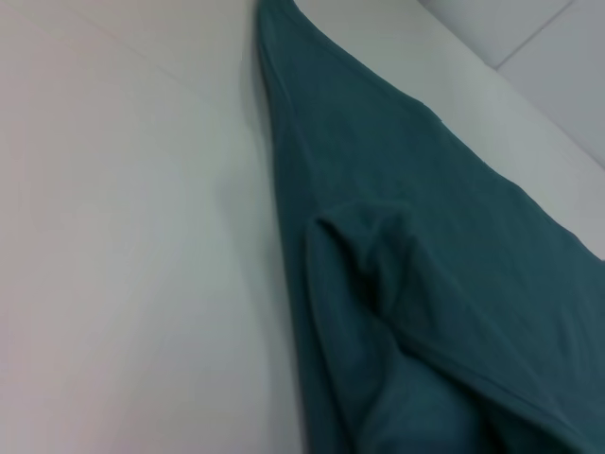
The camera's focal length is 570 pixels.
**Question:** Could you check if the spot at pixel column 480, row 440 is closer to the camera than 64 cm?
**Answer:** Yes.

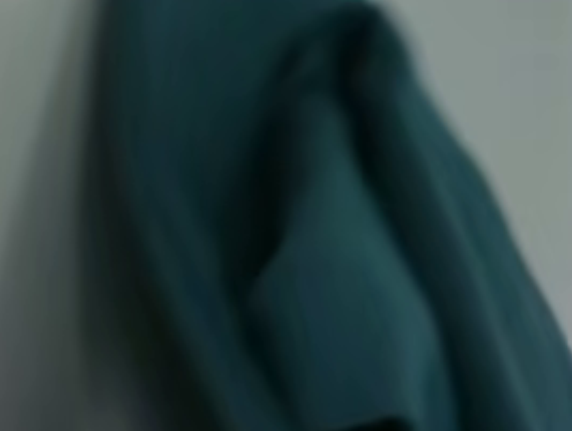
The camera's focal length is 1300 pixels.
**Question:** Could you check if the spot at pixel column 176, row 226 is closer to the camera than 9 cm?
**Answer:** No.

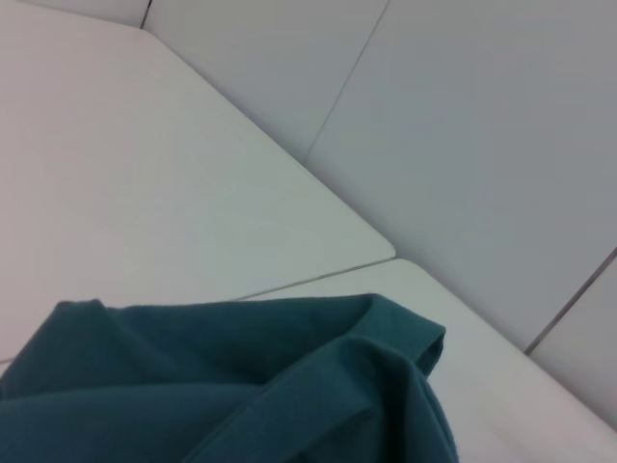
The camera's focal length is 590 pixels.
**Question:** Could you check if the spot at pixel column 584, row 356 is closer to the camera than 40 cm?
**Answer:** No.

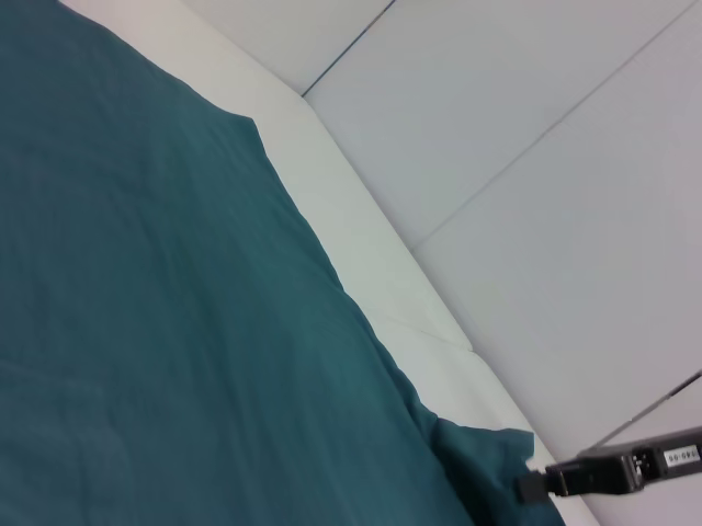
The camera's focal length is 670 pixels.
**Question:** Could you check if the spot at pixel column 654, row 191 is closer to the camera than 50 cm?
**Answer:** No.

